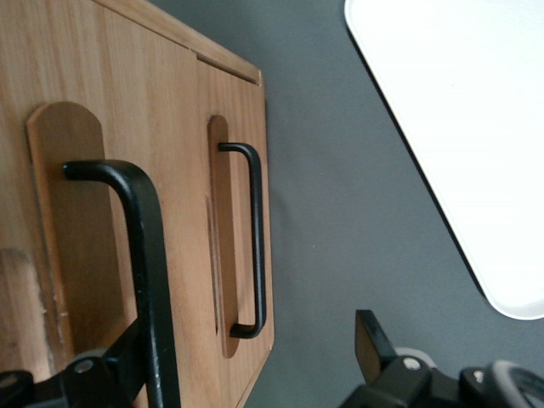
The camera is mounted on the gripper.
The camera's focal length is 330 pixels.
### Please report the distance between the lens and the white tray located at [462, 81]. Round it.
32 cm

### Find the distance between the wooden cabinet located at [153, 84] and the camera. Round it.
18 cm

